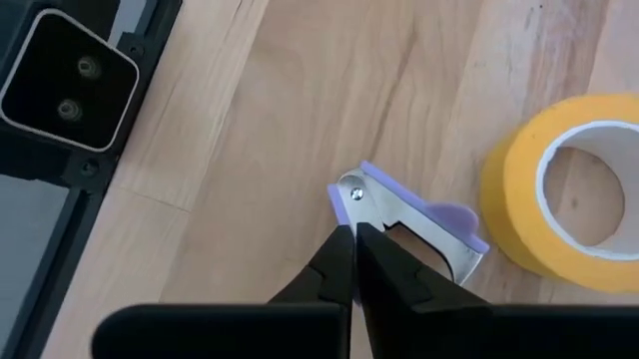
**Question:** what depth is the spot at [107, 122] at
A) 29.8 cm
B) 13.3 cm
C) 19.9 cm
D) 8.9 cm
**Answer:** B) 13.3 cm

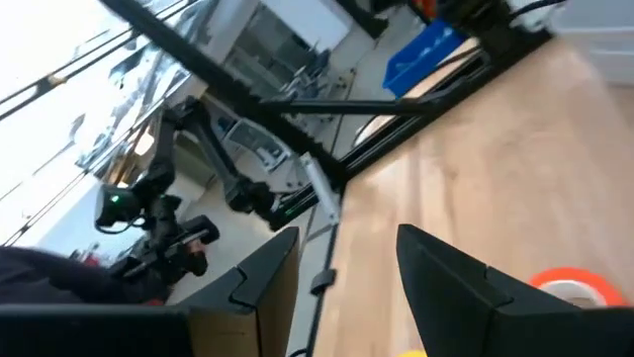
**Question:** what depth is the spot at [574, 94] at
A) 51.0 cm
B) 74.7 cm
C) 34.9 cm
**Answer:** C) 34.9 cm

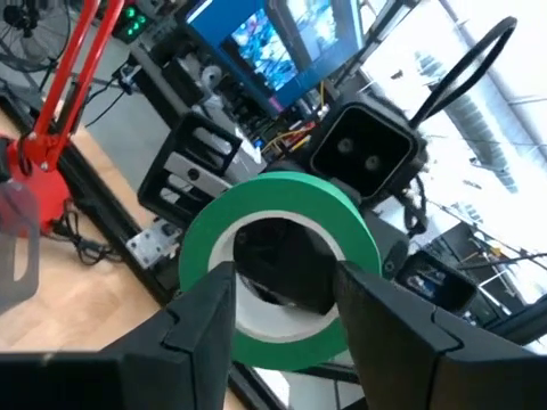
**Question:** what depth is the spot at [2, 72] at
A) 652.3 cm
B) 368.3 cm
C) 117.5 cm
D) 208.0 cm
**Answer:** D) 208.0 cm

